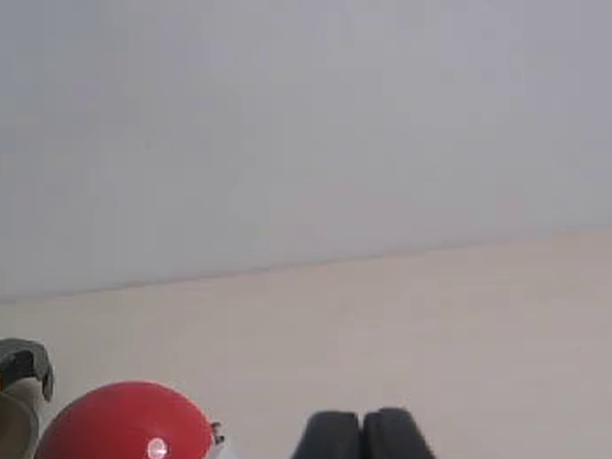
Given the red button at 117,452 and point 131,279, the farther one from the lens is point 131,279.
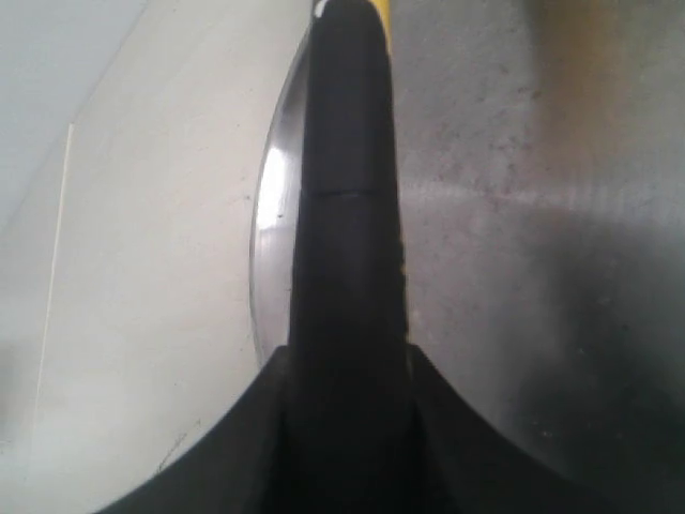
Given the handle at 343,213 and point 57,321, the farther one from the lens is point 57,321.
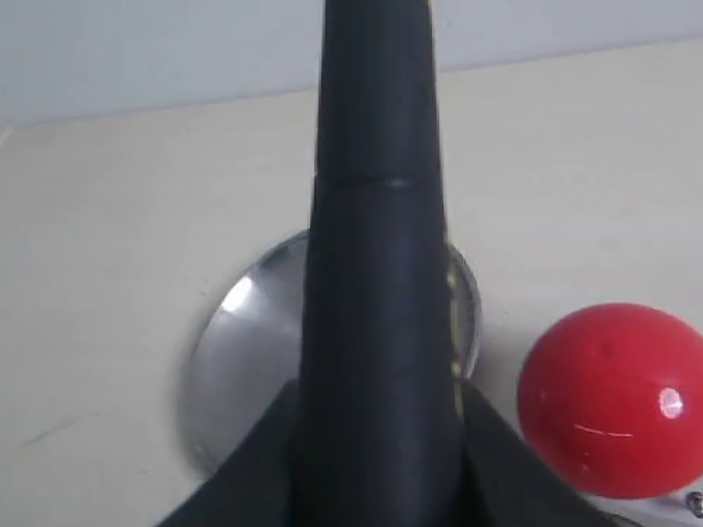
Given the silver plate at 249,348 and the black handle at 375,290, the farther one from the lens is the silver plate.
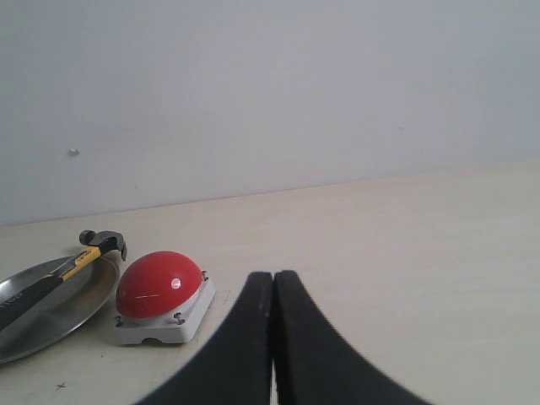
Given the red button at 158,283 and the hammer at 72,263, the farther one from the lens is the hammer.
